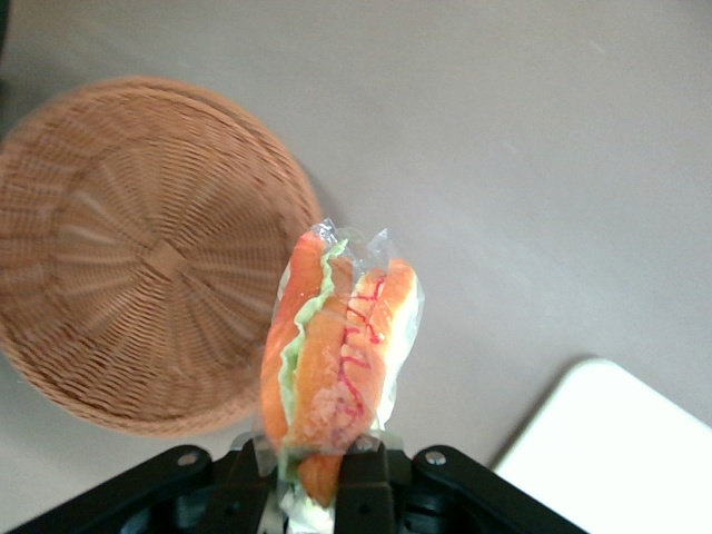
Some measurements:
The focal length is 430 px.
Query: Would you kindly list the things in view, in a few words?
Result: Wicker basket, wrapped hot dog, black gripper, white rounded-corner object
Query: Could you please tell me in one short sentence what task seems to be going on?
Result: A gripper is holding a wrapped hot dog, apparently to move it to or from the wicker basket.
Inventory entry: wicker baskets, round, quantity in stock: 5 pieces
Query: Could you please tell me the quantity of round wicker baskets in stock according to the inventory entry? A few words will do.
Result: 5 pieces
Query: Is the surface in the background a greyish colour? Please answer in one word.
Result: Yes
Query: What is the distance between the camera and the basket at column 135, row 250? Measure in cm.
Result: 38.6
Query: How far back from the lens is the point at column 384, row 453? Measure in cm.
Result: 11.4
